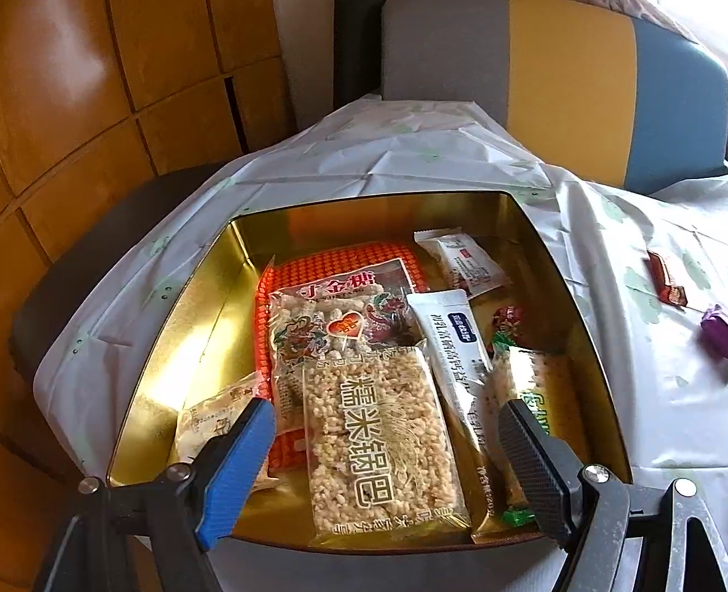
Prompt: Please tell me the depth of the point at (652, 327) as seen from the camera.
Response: About 8.4 in

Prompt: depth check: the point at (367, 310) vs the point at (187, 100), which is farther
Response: The point at (187, 100)

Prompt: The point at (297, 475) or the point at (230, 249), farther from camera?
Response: The point at (230, 249)

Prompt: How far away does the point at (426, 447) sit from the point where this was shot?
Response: About 6.3 in

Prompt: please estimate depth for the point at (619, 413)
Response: About 6.8 in

